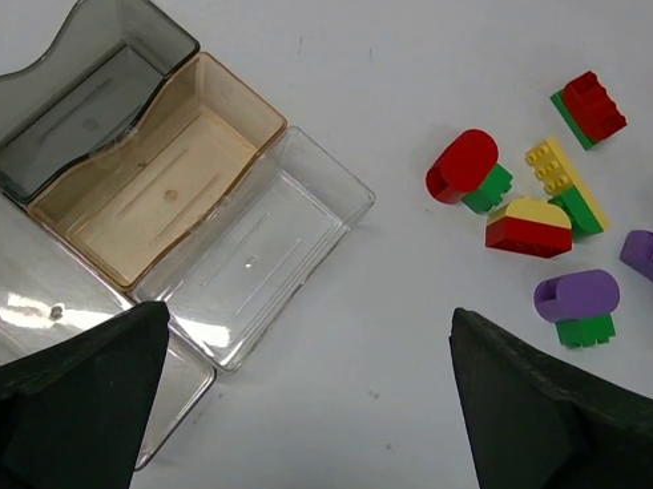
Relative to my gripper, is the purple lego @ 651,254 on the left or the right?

Right.

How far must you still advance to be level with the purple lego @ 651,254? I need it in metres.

0.221 metres.

